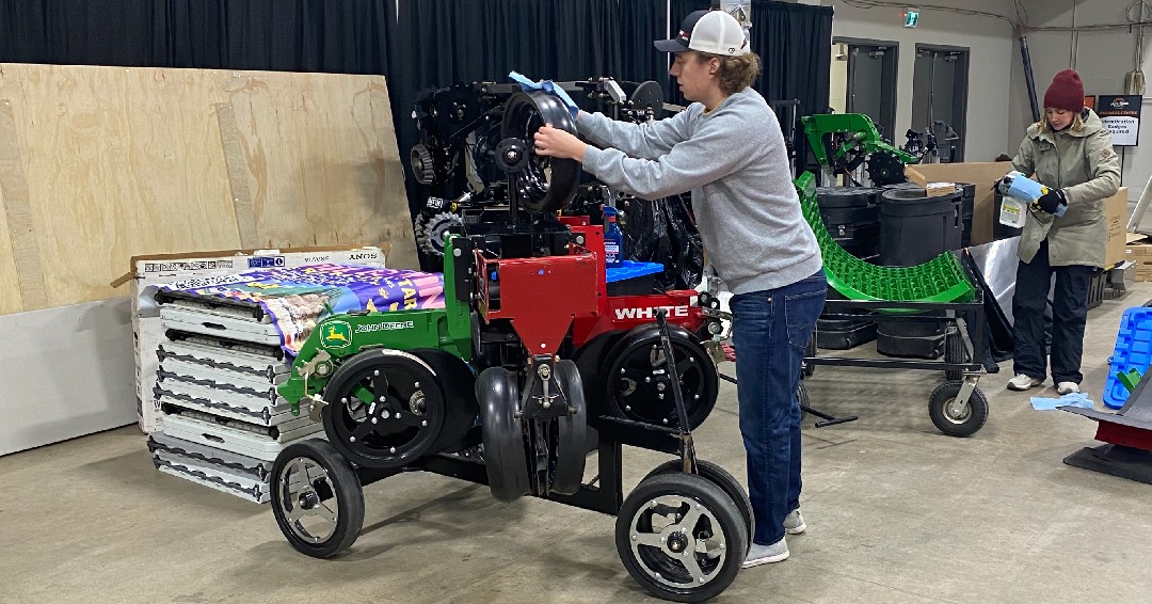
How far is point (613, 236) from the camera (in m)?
5.32
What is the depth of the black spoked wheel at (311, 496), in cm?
317.2
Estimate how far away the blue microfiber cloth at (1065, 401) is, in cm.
405.5
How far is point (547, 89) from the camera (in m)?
2.96
